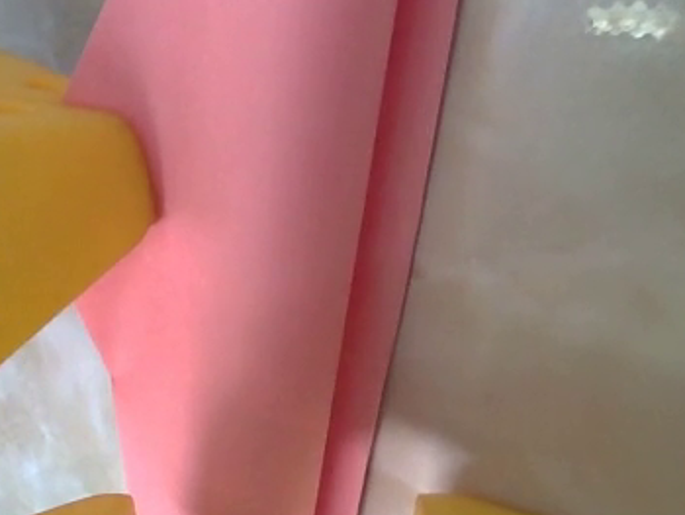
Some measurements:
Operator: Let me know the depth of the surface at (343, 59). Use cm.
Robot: Somewhere near 8.1 cm.
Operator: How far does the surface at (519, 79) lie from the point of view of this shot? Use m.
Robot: About 0.073 m from the camera.
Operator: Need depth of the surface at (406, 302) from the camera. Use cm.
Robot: That's 9.0 cm.
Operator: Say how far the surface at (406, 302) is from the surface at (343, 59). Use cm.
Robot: That's roughly 2.9 cm.
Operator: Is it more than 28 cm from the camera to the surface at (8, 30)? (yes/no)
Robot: no
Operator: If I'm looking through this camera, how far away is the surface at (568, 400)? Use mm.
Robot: Roughly 79 mm from the viewpoint.
